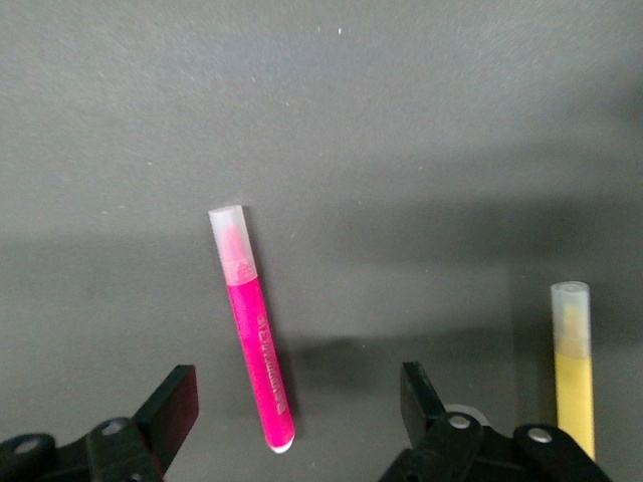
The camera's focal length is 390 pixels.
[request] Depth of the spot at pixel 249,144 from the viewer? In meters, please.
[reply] About 0.177 m.
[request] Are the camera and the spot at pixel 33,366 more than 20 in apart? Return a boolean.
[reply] False
